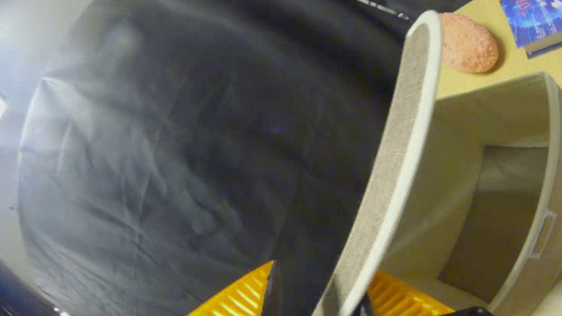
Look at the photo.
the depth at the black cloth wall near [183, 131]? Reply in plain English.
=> In camera coordinates, the black cloth wall near [183, 131] has a depth of 57.2 cm.
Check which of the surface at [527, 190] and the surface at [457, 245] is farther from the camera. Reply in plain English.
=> In terms of distance to the camera, between the surface at [527, 190] and the surface at [457, 245] the larger belongs to the surface at [457, 245].
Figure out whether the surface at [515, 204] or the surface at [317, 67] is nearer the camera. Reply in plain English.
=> In the comparison between the surface at [317, 67] and the surface at [515, 204], the closer to the camera is the surface at [515, 204].
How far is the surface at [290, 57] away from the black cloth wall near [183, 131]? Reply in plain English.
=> Measured in 3D, the distance from the surface at [290, 57] to the black cloth wall near [183, 131] is 34.0 cm.
